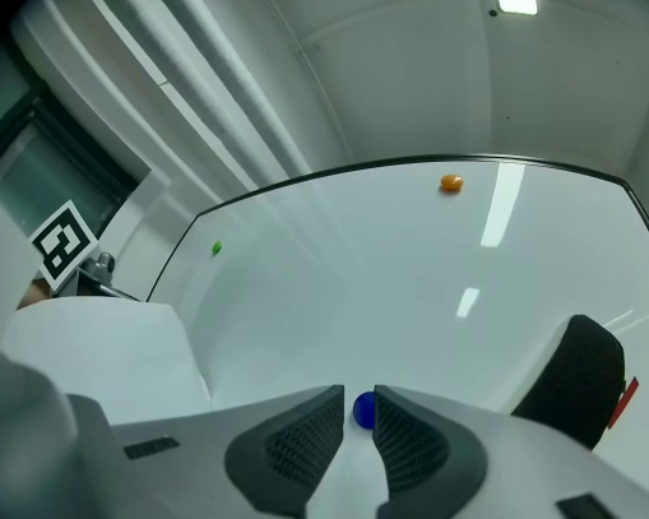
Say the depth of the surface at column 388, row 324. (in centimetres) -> 15.4 cm.
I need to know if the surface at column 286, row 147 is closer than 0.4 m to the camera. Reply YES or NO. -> NO.
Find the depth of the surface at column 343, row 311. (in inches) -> 7.2 in.
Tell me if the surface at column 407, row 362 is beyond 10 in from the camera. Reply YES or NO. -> NO.
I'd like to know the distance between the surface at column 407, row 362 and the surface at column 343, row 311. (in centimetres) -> 7.8 cm.
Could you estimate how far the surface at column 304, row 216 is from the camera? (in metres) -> 0.322 m.
